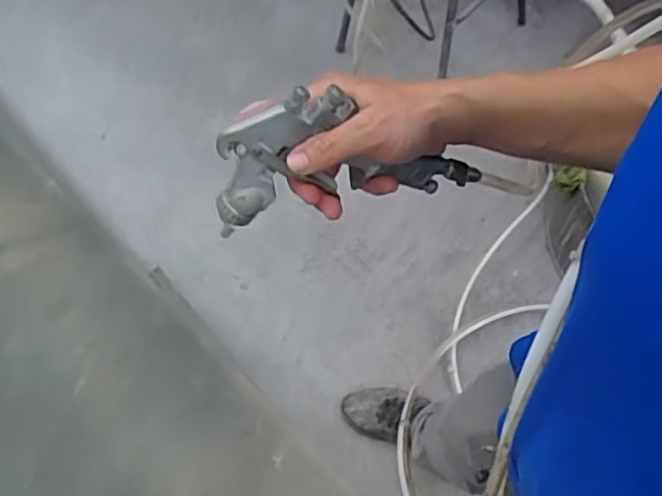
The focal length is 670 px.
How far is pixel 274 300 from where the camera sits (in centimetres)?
146.8

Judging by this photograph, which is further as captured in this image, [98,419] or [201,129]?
[201,129]

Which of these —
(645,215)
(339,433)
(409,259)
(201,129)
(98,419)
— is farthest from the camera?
(201,129)

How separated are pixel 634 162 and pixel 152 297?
34.30 inches

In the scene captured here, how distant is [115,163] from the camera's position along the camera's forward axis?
154.3 cm

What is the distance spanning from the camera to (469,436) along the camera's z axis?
757mm

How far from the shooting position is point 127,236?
155.8cm

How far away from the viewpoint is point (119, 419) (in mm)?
948

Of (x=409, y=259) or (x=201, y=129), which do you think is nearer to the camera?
(x=409, y=259)

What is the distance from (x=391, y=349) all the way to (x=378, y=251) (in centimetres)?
22.4

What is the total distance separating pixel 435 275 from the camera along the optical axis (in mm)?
1464

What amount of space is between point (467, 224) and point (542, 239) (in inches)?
7.91

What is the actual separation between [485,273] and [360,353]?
325mm

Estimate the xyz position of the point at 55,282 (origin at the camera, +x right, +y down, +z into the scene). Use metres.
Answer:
(-0.398, 0.049, 0.984)

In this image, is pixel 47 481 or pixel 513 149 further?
pixel 47 481

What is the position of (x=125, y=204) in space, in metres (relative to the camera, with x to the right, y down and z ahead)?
(-0.467, -0.098, 1.539)

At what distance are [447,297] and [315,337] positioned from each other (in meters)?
0.299

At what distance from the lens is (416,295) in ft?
4.774

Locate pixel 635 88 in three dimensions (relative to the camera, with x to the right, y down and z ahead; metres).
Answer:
(0.205, -0.108, 0.442)

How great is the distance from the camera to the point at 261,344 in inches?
56.21

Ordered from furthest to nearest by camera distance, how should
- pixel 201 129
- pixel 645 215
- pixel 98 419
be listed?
pixel 201 129 > pixel 98 419 > pixel 645 215

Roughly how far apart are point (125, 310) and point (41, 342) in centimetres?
12.0

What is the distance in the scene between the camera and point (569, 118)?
0.455 metres
